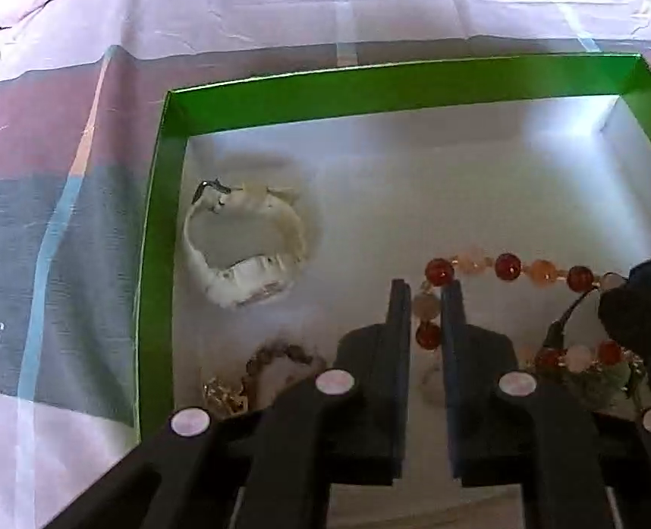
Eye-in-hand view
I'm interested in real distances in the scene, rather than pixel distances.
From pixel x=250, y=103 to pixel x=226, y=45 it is 14.9 centimetres.
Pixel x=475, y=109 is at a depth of 24.6 centimetres.
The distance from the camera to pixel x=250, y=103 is 23.0 centimetres.
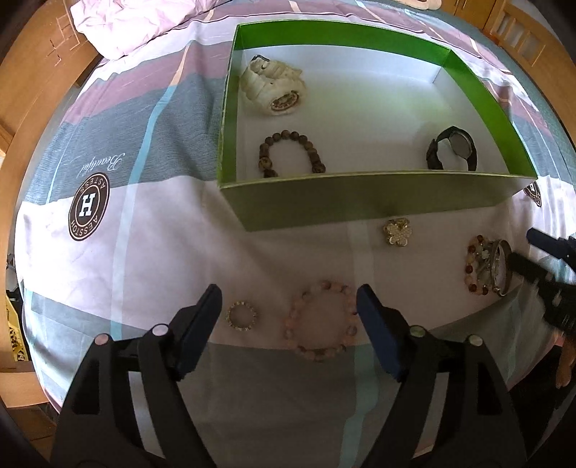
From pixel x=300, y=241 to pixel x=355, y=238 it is 4.1 centimetres.
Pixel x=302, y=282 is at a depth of 15.2 centimetres.
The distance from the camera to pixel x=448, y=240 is 15.9 centimetres.
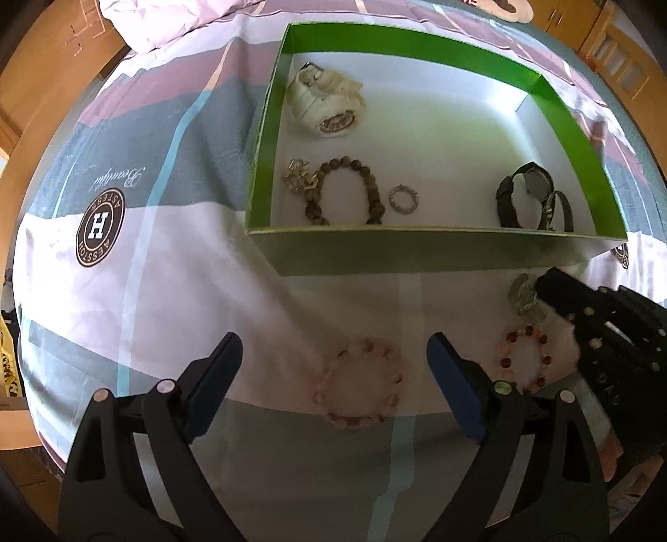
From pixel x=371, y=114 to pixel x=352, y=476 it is 28.3 centimetres.
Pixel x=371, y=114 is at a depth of 19.9 centimetres.
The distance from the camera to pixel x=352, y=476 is 12.5 centimetres.
